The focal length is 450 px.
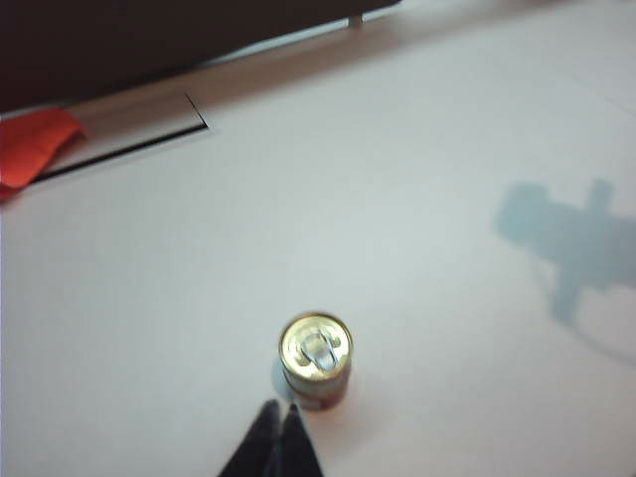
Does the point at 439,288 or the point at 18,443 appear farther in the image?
the point at 439,288

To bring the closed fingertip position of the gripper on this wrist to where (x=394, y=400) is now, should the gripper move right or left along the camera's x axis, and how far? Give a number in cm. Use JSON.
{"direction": "right", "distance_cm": 6.5}

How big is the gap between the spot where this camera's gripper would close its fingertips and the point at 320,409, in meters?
0.291

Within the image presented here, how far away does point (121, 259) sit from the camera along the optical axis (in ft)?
1.527

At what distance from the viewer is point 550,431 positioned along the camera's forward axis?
0.360m

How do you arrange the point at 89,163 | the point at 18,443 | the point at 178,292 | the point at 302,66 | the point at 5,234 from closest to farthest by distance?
the point at 18,443, the point at 178,292, the point at 5,234, the point at 89,163, the point at 302,66

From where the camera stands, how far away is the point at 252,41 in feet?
2.250

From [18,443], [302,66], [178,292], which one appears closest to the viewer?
[18,443]

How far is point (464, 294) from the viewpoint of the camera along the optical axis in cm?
44.0

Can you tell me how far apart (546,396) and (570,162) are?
314mm

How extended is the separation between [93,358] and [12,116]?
0.384 metres

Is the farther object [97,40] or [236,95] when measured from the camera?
[236,95]

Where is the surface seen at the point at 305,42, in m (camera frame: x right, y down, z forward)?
(-0.034, -0.324, 0.742)

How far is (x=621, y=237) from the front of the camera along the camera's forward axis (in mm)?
487

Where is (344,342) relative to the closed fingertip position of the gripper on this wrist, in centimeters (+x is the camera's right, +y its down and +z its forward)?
(2.2, 3.7, 23.4)

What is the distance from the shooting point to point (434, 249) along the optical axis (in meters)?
0.475

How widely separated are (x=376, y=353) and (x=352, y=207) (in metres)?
0.178

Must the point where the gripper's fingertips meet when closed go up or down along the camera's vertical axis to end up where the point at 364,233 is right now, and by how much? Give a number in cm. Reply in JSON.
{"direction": "up", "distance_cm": 4.5}

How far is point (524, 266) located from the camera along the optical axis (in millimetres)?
461

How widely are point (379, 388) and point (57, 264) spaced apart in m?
0.343

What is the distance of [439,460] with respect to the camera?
0.346 meters

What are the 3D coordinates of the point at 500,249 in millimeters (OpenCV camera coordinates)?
(183, 11, 475)

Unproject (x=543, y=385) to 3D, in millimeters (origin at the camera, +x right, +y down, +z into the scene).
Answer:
(183, 123, 384)

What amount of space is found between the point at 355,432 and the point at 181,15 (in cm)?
55.7

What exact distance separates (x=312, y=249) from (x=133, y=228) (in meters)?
0.197

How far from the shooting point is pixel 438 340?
41.0 centimetres

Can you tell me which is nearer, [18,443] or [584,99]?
[18,443]
